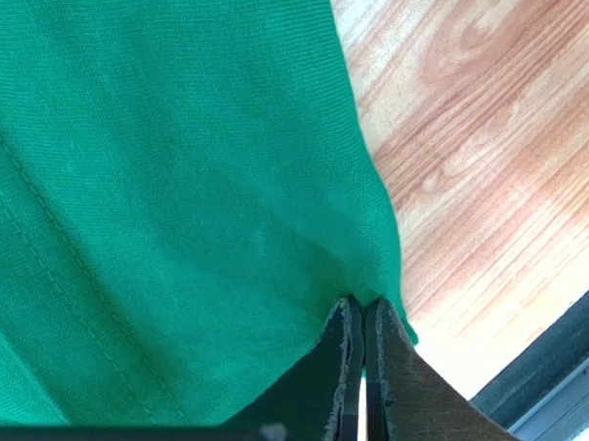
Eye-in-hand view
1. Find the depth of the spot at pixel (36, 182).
roughly 13.4 centimeters
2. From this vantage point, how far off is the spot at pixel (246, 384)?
roughly 15.9 centimeters
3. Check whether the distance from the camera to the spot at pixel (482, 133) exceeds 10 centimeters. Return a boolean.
true
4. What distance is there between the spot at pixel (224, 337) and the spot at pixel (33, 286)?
roughly 4.2 centimeters
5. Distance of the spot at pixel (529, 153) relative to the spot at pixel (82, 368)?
roughly 11.5 centimeters
